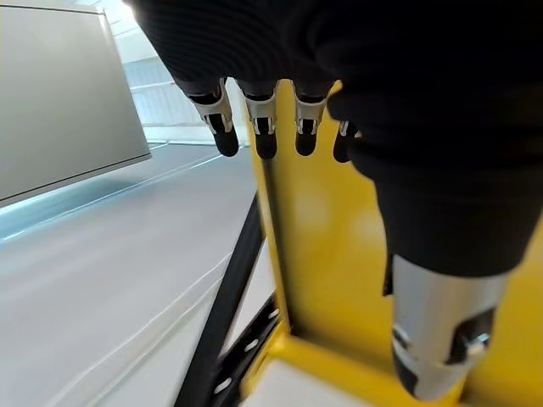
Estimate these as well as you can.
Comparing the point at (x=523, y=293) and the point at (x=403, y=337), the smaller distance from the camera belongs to the point at (x=403, y=337).
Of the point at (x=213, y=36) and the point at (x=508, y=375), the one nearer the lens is the point at (x=213, y=36).
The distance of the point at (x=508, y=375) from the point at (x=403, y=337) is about 20.3 cm.
